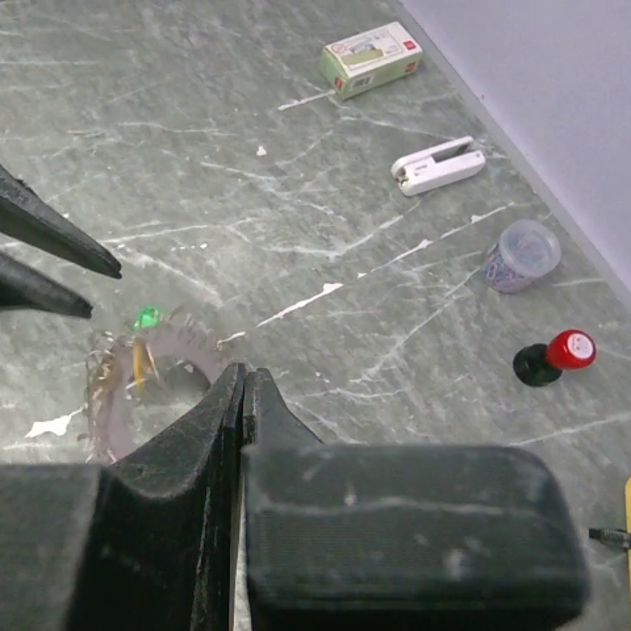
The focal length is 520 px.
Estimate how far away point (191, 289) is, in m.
0.513
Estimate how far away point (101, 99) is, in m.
0.583
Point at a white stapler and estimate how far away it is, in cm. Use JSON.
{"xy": [441, 164], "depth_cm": 56.4}
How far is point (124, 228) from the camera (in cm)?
52.9
